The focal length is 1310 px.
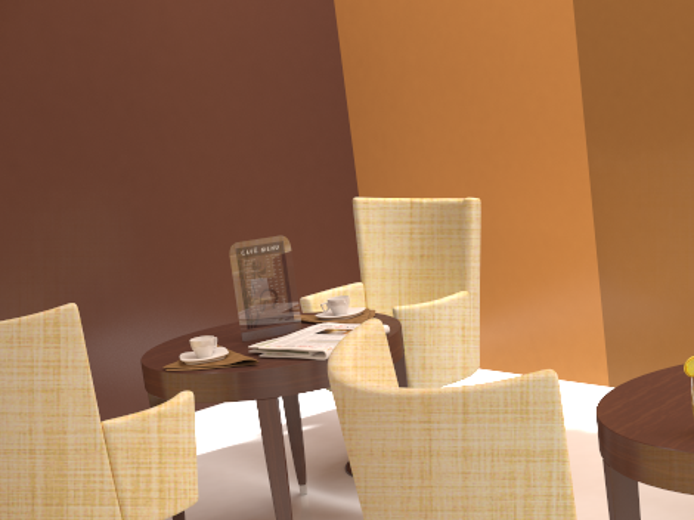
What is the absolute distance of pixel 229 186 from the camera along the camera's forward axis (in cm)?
603

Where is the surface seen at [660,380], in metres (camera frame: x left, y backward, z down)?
(-0.78, -3.23, 0.30)

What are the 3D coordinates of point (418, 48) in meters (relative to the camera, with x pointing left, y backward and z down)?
(-0.33, -5.97, -0.96)

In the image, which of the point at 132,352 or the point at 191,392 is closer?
the point at 191,392

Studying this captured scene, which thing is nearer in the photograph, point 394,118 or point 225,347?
point 225,347

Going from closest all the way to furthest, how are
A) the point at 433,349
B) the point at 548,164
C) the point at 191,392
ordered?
the point at 191,392, the point at 433,349, the point at 548,164

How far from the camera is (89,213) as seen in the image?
557cm

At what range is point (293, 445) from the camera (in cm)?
483

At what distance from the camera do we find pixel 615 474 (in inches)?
115

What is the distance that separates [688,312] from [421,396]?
3120 millimetres

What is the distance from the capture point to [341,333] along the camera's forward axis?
4177 mm

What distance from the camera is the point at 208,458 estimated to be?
18.1 feet

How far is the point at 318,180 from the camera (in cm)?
635

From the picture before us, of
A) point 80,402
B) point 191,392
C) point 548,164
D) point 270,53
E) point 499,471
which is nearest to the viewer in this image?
point 499,471

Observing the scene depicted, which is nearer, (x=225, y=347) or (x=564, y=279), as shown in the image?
(x=225, y=347)

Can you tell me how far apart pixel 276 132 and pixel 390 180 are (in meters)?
0.59

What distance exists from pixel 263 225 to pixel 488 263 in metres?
1.08

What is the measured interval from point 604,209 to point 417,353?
111 cm

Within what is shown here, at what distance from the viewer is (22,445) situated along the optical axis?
3544 mm

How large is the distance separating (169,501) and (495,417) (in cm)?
181

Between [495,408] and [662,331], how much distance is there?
323 cm

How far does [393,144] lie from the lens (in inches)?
245

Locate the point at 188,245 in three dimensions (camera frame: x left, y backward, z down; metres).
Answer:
(0.71, -5.90, -0.06)
